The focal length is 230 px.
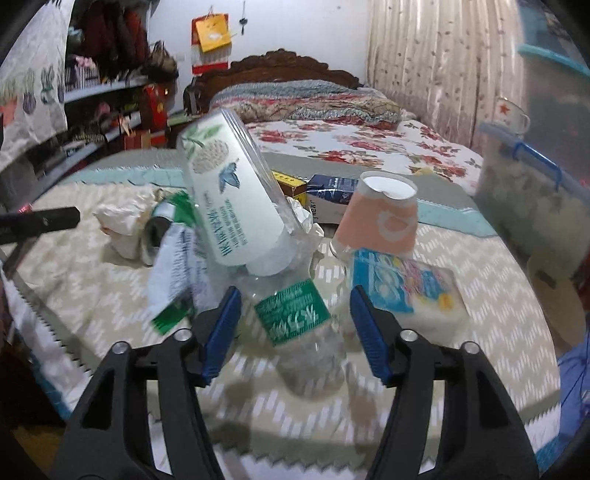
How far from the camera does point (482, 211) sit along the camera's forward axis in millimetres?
483

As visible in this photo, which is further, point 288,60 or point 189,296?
point 288,60

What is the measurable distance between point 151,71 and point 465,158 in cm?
248.9

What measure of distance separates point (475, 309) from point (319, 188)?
0.692 ft

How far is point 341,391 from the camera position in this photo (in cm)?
12.0

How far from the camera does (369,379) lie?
12.6cm

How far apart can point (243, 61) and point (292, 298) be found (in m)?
2.46

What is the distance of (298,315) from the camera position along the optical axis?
0.12 meters

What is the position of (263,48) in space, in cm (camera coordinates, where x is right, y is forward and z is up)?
(-32.3, 170.1, 190.6)

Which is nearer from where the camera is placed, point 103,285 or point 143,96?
point 103,285

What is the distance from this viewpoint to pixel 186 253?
12.3 cm

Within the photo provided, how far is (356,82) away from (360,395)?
2.69 m

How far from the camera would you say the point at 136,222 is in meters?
0.19

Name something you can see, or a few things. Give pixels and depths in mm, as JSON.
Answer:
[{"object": "white label", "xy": [236, 192], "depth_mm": 126}, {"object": "blue tissue pack", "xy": [405, 288], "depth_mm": 145}, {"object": "green label", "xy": [295, 325], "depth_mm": 114}, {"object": "dark carton", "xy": [328, 195], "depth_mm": 229}, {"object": "upturned pink paper cup", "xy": [383, 218], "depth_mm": 178}]

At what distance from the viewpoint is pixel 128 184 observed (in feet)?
1.13

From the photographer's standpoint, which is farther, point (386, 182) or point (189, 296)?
point (386, 182)

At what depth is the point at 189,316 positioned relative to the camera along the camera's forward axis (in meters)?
0.12

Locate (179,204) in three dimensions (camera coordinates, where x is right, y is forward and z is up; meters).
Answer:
(-0.091, 0.163, 0.026)
